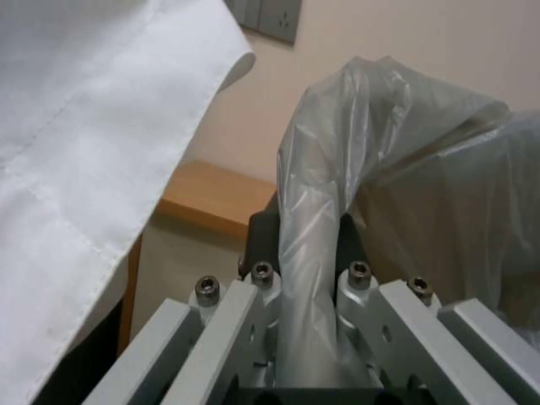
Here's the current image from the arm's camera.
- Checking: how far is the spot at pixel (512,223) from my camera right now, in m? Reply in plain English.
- Its depth is about 0.15m.
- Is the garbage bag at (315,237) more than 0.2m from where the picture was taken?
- no
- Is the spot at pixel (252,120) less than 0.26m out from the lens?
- no
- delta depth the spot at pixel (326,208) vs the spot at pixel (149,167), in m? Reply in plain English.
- Depth difference is 0.03m.
